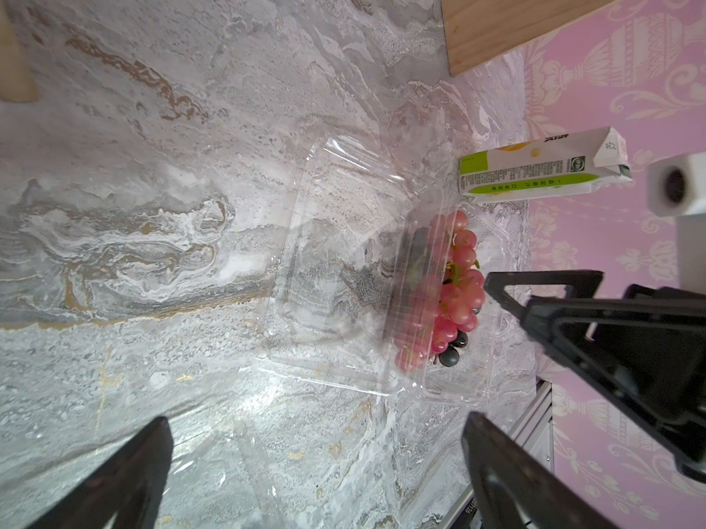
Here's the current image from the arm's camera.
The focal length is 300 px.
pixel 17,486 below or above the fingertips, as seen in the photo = below
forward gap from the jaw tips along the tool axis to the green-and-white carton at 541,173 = 23.5 centimeters
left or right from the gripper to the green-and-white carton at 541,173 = right
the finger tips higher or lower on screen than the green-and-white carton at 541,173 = lower
